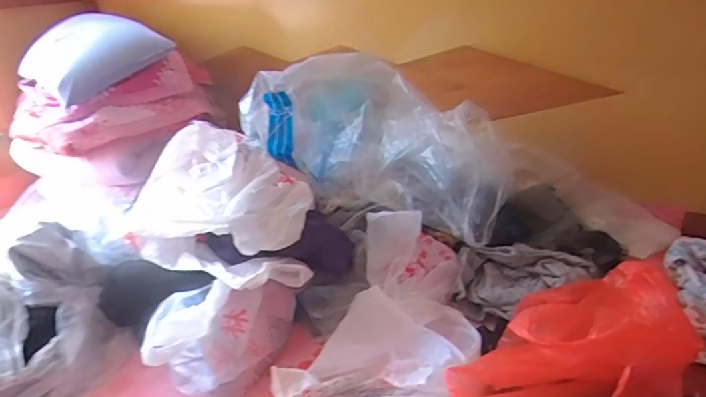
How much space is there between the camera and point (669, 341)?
71.8 cm

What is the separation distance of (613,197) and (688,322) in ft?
1.178

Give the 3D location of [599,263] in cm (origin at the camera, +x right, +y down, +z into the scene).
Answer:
(51.8, 13.6, 103.1)

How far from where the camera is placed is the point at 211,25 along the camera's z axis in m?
1.805

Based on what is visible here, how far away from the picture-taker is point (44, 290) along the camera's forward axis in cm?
92.0

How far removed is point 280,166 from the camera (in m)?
0.968

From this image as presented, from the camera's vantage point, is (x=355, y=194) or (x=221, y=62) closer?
(x=355, y=194)

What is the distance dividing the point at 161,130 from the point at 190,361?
77.6 centimetres

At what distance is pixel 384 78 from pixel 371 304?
0.448m

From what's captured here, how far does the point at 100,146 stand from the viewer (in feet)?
4.213

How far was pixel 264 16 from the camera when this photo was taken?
169.8cm

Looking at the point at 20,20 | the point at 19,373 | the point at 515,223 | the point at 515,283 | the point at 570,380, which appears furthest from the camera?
the point at 20,20

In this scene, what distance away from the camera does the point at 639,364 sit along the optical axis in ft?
2.287

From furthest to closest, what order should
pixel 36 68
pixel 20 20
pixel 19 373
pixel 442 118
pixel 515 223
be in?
pixel 20 20
pixel 36 68
pixel 515 223
pixel 442 118
pixel 19 373

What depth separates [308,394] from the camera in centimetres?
75.5

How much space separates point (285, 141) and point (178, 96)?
634 millimetres

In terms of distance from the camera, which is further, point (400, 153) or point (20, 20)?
point (20, 20)

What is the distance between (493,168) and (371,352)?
508mm

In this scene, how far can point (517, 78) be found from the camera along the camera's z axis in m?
1.236

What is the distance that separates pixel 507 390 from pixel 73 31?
1.522m

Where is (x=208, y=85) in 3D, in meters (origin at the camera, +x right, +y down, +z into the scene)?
(-0.457, -0.356, 1.548)

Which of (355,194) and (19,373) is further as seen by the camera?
(355,194)

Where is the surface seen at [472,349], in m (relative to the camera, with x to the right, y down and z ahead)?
(0.190, 0.240, 0.782)
